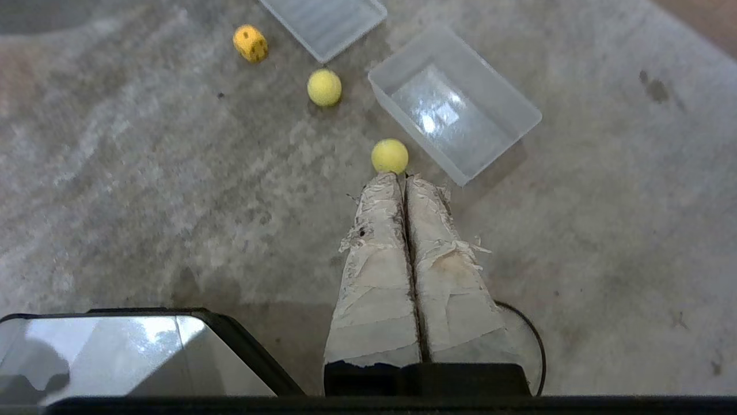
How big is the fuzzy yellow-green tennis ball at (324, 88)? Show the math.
True size ≈ 6.8 cm
Edges: (324, 69), (324, 106)
Size in pixels = 106 - 69 = 37 px
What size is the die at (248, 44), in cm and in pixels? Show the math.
True size ≈ 5.8 cm
Edges: (240, 54), (260, 33)
Size in pixels = √((260 - 240)² + (54 - 33)²) = 29 px
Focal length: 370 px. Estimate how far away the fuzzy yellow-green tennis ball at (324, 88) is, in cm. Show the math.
Depth = focal length · true size / size in pixels = 370 · 6.8 / 37 = 68.0 cm
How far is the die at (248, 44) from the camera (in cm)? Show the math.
Depth = focal length · true size / size in pixels = 370 · 5.8 / 29 = 74.0 cm
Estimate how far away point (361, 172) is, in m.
0.706
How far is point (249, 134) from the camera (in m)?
0.741
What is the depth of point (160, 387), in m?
0.393
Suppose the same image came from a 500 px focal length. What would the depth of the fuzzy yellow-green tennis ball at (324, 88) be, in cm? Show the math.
Depth = focal length · true size / size in pixels = 500 · 6.8 / 37 = 91.9 cm
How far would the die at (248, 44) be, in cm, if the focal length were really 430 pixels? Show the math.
Depth = focal length · true size / size in pixels = 430 · 5.8 / 29 = 86.0 cm
